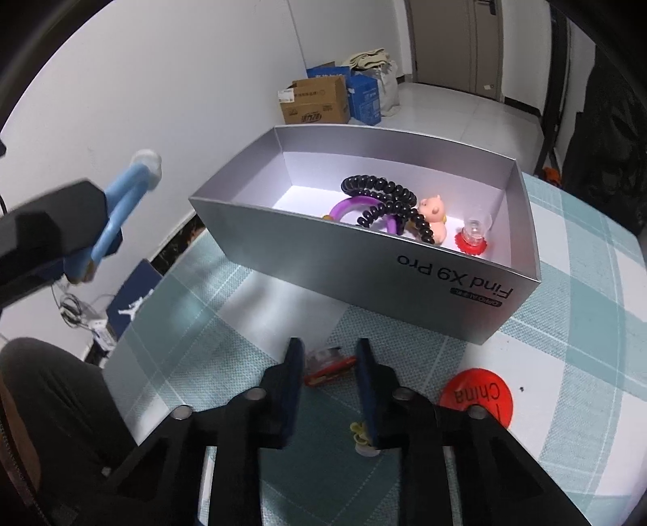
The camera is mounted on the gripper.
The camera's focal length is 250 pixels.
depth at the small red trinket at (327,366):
11.0 centimetres
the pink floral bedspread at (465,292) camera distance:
No pink floral bedspread visible
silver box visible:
Yep
